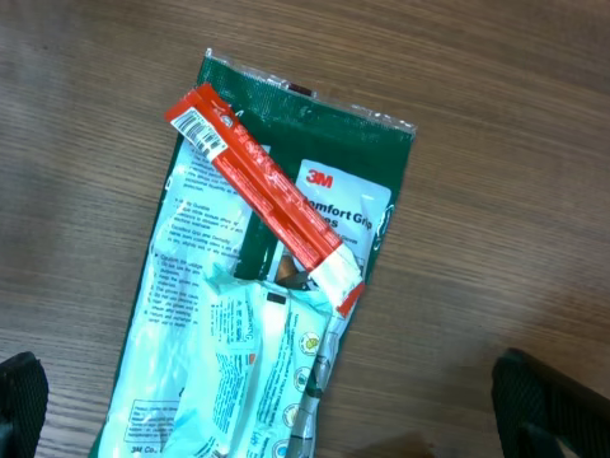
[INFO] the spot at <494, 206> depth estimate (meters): 0.286
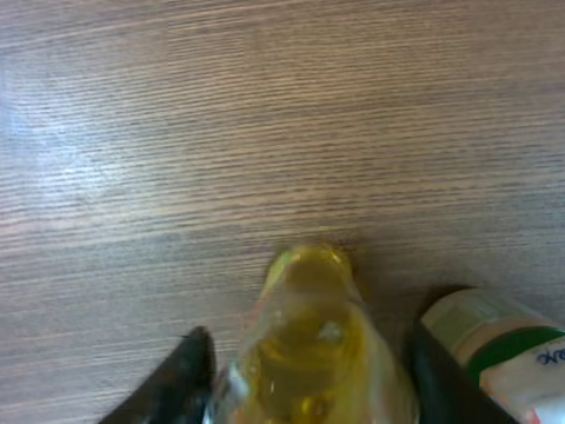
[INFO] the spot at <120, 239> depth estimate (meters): 0.210
